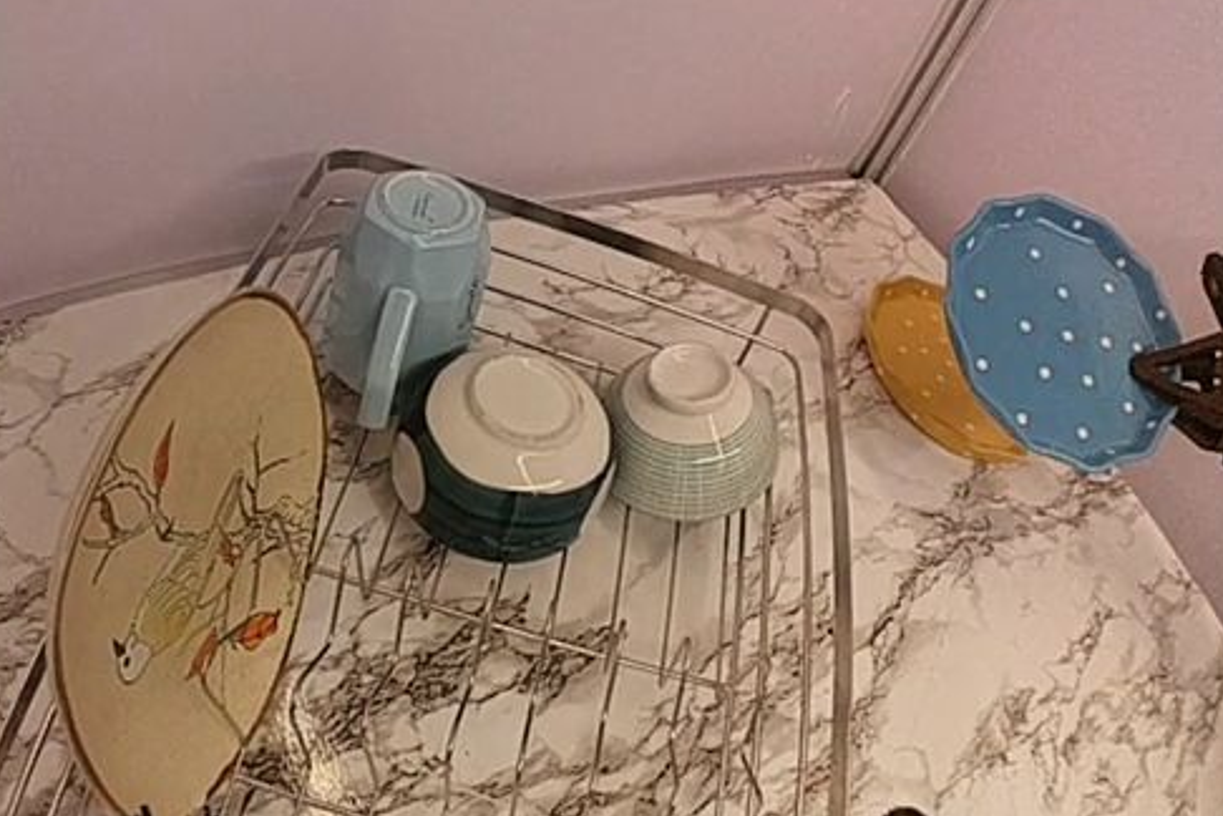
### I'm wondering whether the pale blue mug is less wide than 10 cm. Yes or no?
Yes.

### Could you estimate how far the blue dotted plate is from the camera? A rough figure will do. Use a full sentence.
The distance between the lens and the blue dotted plate is 50 cm.

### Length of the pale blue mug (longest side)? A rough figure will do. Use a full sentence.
Tip to tip, the pale blue mug measures about 13 cm.

